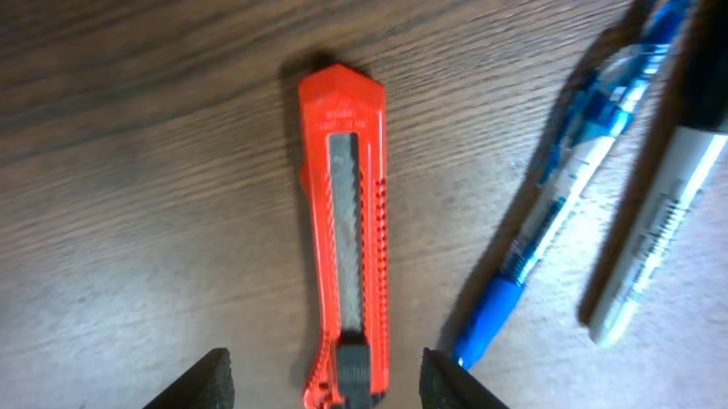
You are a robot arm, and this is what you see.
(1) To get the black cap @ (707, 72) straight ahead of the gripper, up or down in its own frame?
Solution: up
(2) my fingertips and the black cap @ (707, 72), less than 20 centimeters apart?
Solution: yep
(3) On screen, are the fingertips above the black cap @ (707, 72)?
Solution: nope
